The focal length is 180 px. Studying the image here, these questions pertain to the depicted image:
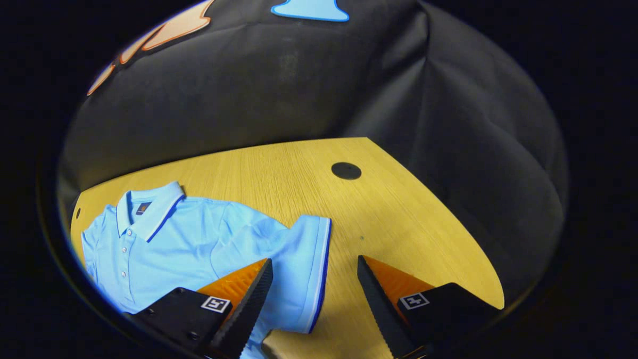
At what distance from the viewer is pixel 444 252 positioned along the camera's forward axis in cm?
15.7

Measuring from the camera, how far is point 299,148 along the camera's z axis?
0.340m

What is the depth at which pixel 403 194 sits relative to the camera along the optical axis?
9.73 inches

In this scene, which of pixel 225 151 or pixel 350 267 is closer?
pixel 350 267

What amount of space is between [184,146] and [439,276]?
495 mm

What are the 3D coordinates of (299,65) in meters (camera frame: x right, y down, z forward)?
(-0.037, -0.258, 0.265)

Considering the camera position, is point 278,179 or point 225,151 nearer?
point 278,179

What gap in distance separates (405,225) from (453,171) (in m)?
0.465

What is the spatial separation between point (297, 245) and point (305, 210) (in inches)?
2.23

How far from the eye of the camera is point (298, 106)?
331 mm

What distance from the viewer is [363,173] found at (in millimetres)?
284

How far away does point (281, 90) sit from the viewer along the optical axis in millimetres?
292

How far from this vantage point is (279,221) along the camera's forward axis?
19.0cm

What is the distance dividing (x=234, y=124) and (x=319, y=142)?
0.186 metres

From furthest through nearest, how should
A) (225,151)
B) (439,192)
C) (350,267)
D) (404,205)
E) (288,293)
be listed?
(439,192)
(225,151)
(404,205)
(350,267)
(288,293)

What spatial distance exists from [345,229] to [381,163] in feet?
0.629

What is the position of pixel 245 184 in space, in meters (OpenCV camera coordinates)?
(-0.111, 0.007, 0.238)

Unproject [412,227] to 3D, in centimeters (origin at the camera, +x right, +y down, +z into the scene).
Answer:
(12.4, 7.0, 19.4)

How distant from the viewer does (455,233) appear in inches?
7.15

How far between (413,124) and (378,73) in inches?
10.30

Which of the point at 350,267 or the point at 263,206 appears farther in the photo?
the point at 263,206

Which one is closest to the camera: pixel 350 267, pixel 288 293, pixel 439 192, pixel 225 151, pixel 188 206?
pixel 288 293

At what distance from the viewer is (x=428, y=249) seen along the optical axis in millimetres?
164
